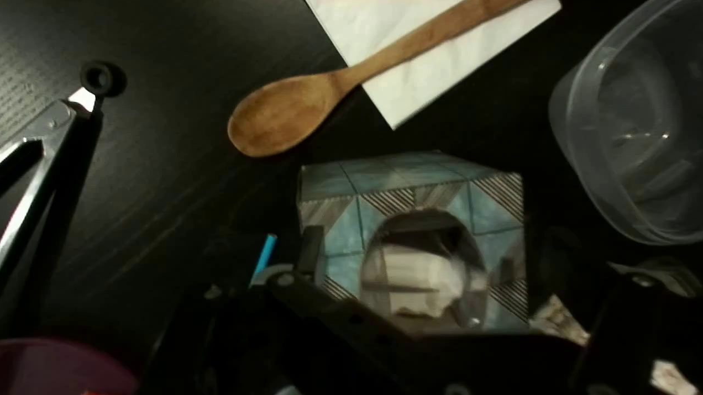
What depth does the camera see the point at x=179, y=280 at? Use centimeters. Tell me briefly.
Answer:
Roughly 33.1 cm from the viewpoint.
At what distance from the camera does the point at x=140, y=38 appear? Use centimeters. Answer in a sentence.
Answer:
The point at x=140, y=38 sits about 29.6 cm away.
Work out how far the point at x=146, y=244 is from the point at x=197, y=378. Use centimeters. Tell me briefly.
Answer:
About 27.7 cm.
